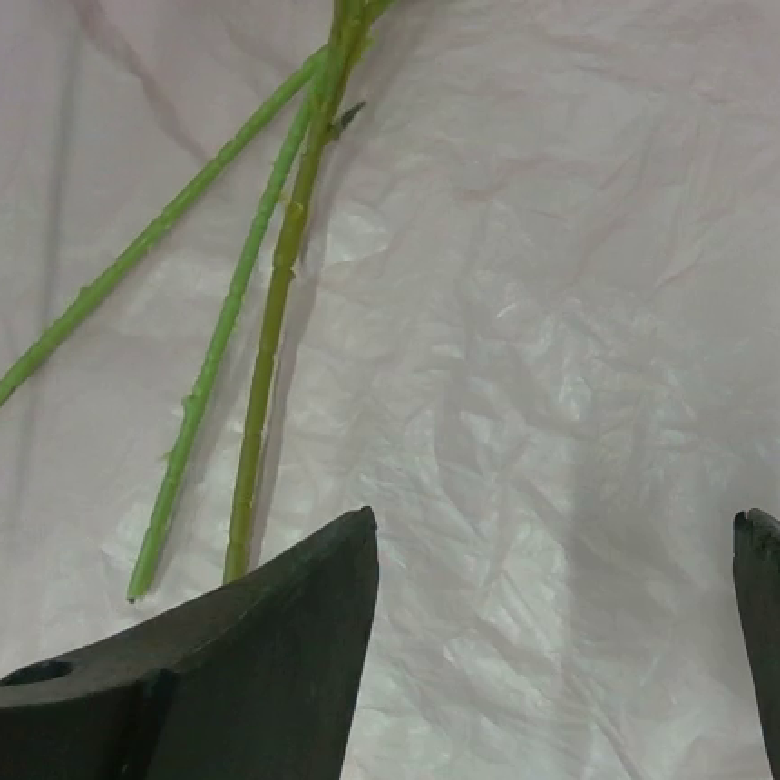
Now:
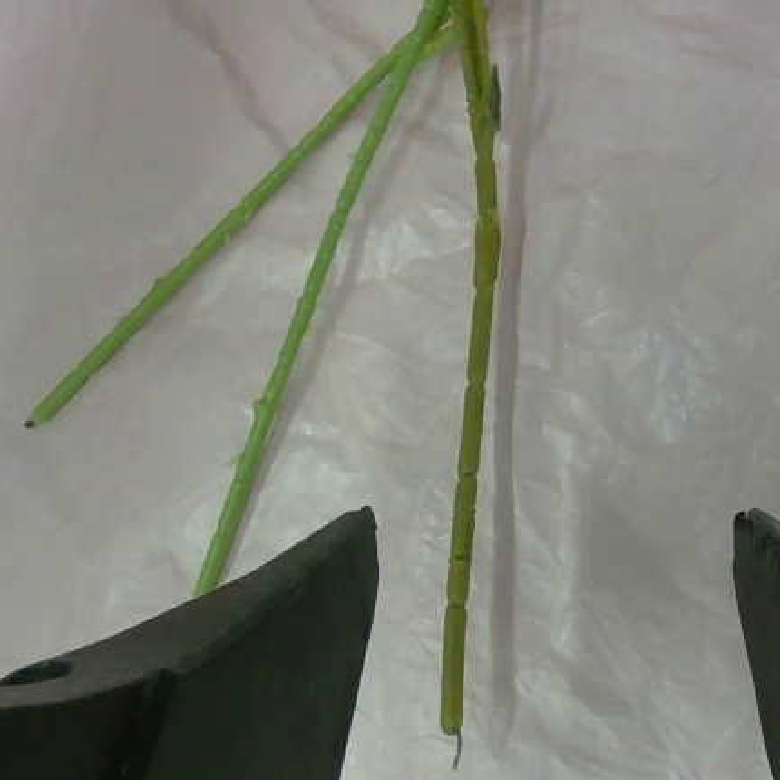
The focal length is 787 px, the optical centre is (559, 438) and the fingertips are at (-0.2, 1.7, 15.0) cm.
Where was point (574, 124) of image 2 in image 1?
[478, 135]
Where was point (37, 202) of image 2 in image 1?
out of view
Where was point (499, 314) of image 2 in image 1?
[416, 311]
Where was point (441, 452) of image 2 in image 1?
[366, 441]
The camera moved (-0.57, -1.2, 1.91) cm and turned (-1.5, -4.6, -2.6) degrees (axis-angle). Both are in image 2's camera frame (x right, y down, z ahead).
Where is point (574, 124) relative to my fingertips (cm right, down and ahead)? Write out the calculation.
Same point in image 1: (478, 135)
Lens distortion: small
With the camera's turn undone = (478, 135) rotated by (1.5, 4.6, 2.6) degrees = (555, 111)
Parallax in x = 555 - 574 = -19 px
Pixels from centre = 555 - 559 = -4 px
Depth = (focal length * move right - pixels from centre * move ahead) / parallax = (787 * (-0.57) - (-4) * 1.91) / (-19) = (-448.59 - (-7.64)) / (-19) = -440.95 / (-19) = 23.2 cm
Right of the camera = (x - centre x) * depth / focal length = (574 - 559) * 23.2 / 787 = 0.4 cm
Down from the camera = (y - centre y) * depth / focal length = (124 - 438) * 23.2 / 787 = -9.3 cm
From the fingertips = (right, down, depth) - fingertips = (0.4, -9.3, 23.2) - (-0.2, 1.7, 15.0) = (0.6, -11.0, 8.2) cm
If I closed now, would that point be between the fingertips? no
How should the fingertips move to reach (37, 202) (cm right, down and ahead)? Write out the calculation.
Same point in image 1: out of view, so can't triangulate
Depth by eye ~ 26.1 cm
Right of the camera ~ -17.5 cm
Down from the camera ~ -7.9 cm
From the fingertips = (right, down, depth) - fingertips = (-17.5, -7.9, 26.1) - (-0.2, 1.7, 15.0) = (-17.3, -9.6, 11.1) cm
If I closed now, would that point be between the fingertips? no
